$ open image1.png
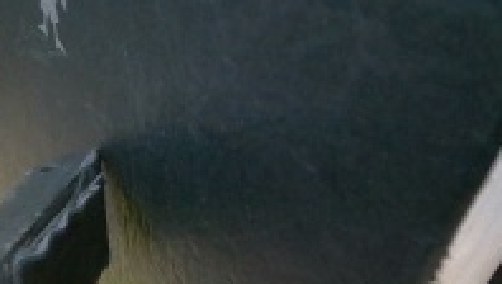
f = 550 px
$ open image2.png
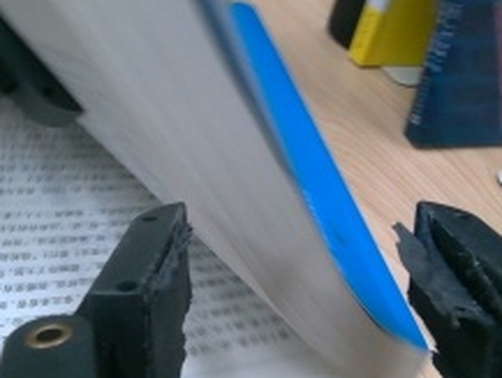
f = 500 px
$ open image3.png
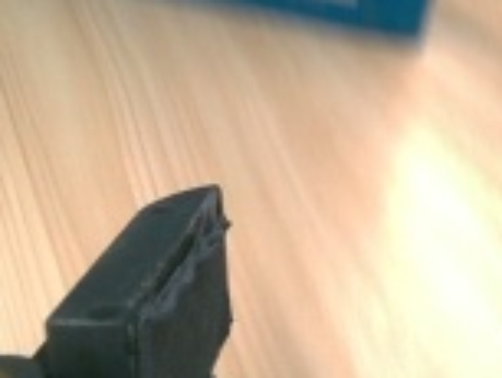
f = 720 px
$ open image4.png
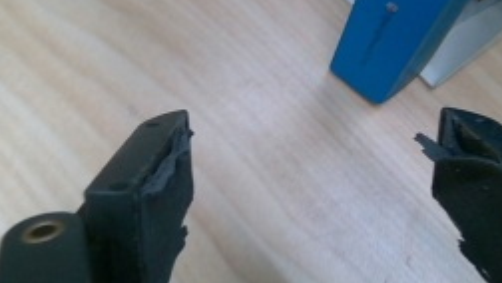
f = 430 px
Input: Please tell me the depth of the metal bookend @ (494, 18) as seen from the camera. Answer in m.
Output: Looks like 0.213 m.
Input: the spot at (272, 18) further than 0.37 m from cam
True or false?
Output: false
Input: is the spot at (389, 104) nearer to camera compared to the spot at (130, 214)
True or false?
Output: false
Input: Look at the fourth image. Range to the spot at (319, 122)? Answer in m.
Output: It's 0.178 m away.
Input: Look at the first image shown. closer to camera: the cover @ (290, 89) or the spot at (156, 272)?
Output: The cover @ (290, 89) is nearer.
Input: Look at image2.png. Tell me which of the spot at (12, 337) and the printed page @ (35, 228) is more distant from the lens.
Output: That's the printed page @ (35, 228).
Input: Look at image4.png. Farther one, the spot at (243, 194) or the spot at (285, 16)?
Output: I'd go with the spot at (285, 16).
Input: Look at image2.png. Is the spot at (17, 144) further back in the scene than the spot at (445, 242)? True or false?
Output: true
